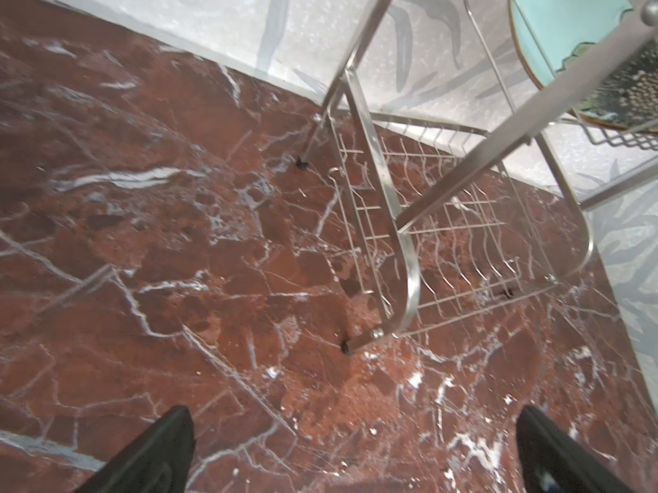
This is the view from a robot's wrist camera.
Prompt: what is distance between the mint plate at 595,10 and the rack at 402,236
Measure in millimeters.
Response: 180 millimeters

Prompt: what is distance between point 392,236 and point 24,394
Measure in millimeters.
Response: 292 millimeters

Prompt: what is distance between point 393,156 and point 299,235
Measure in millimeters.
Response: 223 millimeters

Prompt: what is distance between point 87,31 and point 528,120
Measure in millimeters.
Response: 461 millimeters

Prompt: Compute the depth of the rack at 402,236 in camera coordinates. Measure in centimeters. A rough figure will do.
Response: Its depth is about 25 centimeters.

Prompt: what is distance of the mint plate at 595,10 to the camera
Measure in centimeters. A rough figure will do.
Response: 18 centimeters, roughly.

